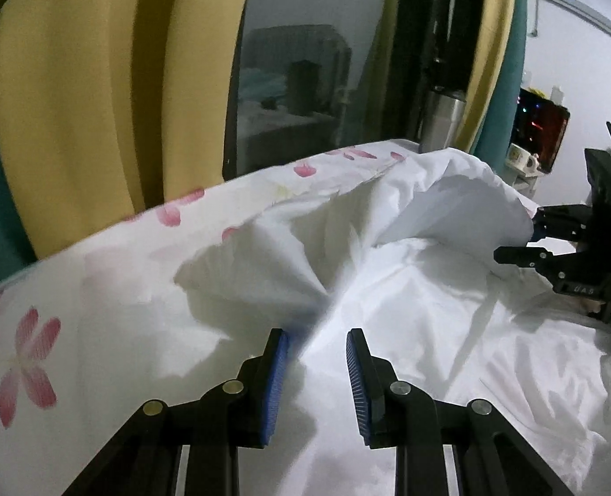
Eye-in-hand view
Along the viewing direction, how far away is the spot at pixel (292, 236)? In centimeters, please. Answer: Approx. 14.6 centimetres.
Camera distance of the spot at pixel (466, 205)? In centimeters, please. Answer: Approx. 18.8 centimetres.
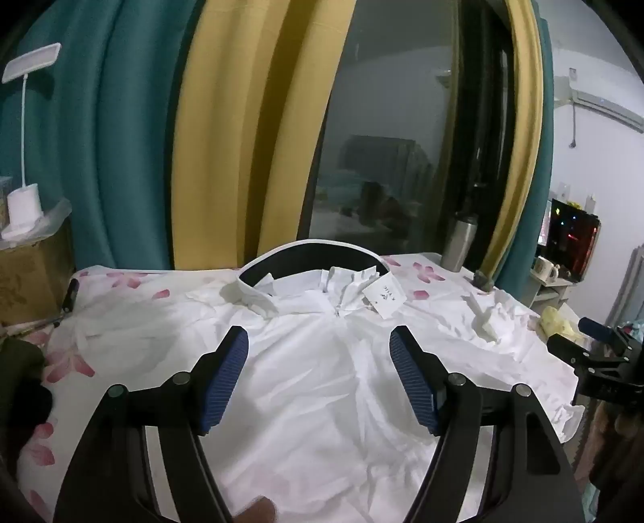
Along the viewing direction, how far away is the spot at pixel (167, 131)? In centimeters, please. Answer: Approx. 33.2 centimetres.
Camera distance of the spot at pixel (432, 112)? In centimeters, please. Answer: Approx. 90.2 centimetres.
